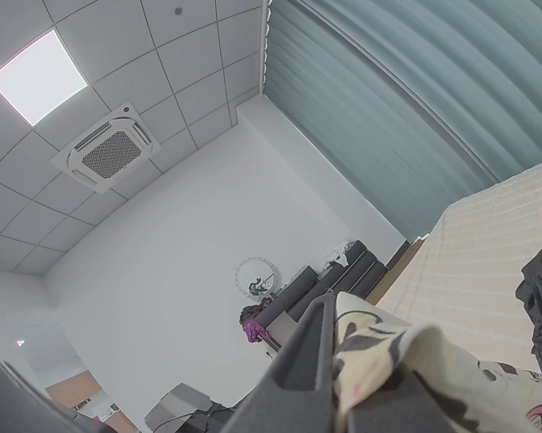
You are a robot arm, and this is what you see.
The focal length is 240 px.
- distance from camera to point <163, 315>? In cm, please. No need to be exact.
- 302 centimetres
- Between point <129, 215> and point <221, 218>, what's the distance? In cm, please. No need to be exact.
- 130 centimetres
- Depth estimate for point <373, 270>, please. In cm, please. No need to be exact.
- 277 centimetres
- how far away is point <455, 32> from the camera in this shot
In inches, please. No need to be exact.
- 33 inches
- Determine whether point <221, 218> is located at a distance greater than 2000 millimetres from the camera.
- Yep
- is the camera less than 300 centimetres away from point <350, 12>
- Yep
